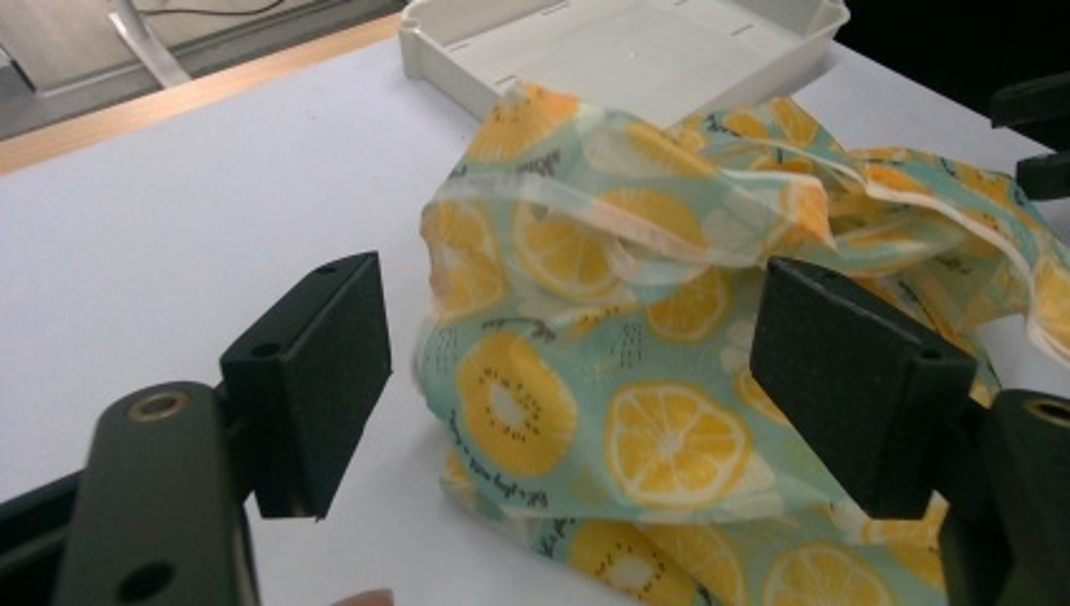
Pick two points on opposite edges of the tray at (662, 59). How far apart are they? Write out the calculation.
Real size: about 32.7 cm
Edge pixels: (405, 63), (816, 63)
Size in pixels = 816 - 405 = 411 px
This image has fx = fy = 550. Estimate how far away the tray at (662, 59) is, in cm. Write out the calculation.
Depth = focal length * real size / size in pixels = 550 * 32.7 / 411 = 43.8 cm
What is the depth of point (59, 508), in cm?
6.3
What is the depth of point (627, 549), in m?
0.211
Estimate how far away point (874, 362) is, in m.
0.078
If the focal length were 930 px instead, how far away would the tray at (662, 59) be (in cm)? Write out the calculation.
Depth = focal length * real size / size in pixels = 930 * 32.7 / 411 = 74.0 cm
